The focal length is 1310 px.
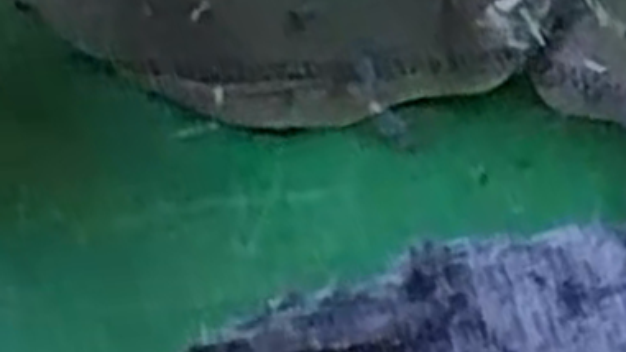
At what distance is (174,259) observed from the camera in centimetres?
55.6

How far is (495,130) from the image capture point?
0.564m

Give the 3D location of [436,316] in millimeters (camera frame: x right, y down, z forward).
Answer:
(47, 53, 497)

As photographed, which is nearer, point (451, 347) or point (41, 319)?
point (451, 347)

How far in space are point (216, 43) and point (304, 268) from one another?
0.333 ft

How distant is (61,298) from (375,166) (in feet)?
0.462

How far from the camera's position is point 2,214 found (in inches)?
22.34

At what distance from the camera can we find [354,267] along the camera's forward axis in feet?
1.801

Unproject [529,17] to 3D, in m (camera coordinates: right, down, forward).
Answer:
(0.094, -0.069, 0.567)

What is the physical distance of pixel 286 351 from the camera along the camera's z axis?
19.88 inches

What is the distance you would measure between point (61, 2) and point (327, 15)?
11.2 centimetres

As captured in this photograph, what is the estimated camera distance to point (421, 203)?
1.818 ft

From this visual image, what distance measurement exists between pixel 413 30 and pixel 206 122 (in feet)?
0.329

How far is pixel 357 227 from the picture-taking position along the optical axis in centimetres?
55.1

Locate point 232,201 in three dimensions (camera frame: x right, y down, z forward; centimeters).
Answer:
(-3.4, 1.1, 56.5)

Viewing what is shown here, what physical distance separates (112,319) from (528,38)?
213mm

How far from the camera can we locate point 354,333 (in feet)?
1.654

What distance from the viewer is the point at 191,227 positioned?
0.562 meters

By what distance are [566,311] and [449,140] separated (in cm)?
10.2

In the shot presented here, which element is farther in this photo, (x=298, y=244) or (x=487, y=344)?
(x=298, y=244)

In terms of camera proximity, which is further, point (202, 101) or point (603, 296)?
point (202, 101)
